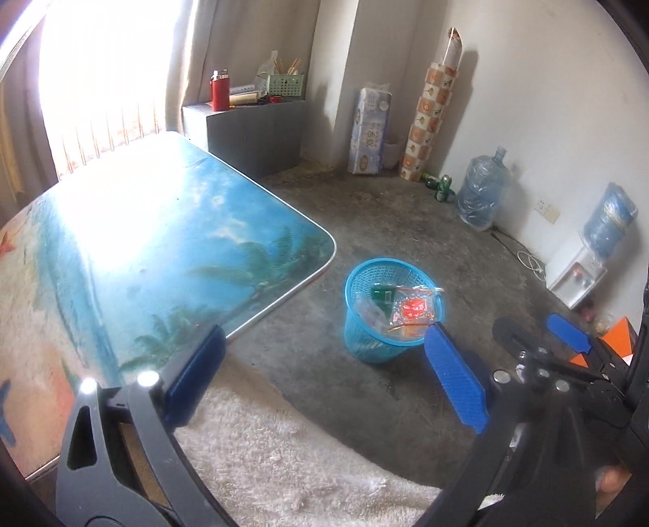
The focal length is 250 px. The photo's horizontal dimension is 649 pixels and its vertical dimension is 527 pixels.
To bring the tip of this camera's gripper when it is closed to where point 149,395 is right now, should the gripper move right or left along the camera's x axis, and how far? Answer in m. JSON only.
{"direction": "left", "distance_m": 0.054}

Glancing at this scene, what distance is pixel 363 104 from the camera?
1170 millimetres

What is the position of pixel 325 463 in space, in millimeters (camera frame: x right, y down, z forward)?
(-1, 163, 148)

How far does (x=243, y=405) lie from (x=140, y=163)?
480mm

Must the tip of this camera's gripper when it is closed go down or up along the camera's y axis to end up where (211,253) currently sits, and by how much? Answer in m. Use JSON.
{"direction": "up", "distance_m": 0.039}

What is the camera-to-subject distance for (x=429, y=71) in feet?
3.506

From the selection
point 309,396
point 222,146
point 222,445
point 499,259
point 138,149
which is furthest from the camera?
point 499,259

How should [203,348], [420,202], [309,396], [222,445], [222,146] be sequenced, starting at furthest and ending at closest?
[420,202], [222,146], [309,396], [222,445], [203,348]

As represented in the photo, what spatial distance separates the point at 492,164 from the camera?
3.501 feet

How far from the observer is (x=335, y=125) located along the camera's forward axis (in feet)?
4.187

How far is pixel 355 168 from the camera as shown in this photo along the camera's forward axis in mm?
1407

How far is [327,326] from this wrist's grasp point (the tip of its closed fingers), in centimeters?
65.1

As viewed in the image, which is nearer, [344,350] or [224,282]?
[224,282]

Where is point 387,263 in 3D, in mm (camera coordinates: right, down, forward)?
(167, 15, 670)

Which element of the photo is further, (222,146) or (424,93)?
(424,93)

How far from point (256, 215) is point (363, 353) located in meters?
0.500

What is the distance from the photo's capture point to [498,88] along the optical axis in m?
0.954

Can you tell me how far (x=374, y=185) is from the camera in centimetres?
139.7

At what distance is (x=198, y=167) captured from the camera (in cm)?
36.6

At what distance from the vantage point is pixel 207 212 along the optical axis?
288 millimetres

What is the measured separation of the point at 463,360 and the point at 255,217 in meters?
0.270

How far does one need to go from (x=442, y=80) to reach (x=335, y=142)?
2.513 feet

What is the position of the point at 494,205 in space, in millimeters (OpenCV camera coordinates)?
(971, -303, 1187)

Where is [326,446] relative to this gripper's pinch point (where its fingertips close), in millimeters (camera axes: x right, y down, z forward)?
(0, 120, 31)

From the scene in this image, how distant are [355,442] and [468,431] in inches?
14.43

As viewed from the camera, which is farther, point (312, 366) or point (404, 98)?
point (404, 98)

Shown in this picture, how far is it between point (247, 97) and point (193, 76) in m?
0.355
